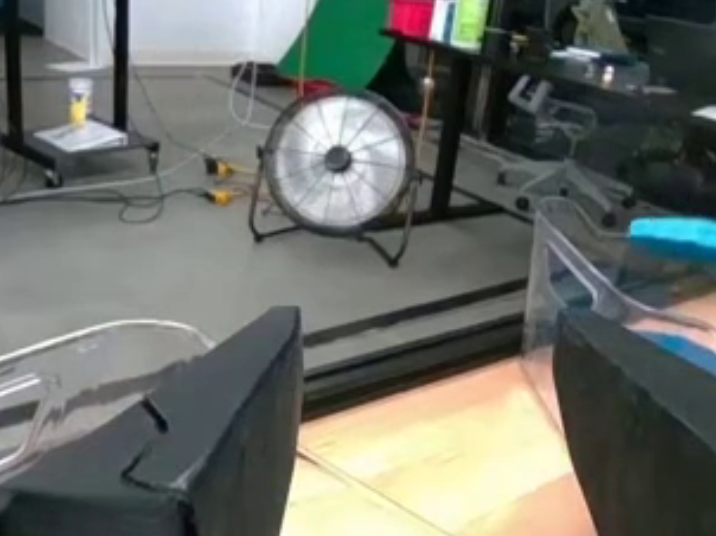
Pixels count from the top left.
width of the round fan - 47 cm
sensor-to-round fan distance - 241 cm
